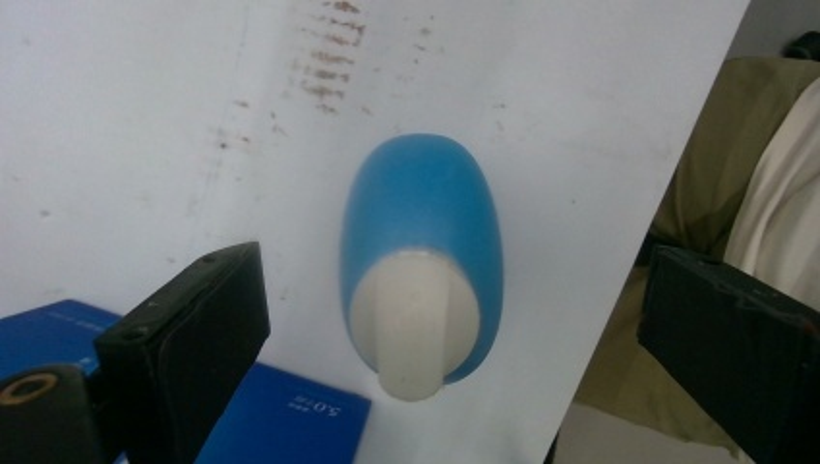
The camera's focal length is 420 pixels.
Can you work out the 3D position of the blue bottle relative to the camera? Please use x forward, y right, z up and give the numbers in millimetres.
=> (102, 3, -8)
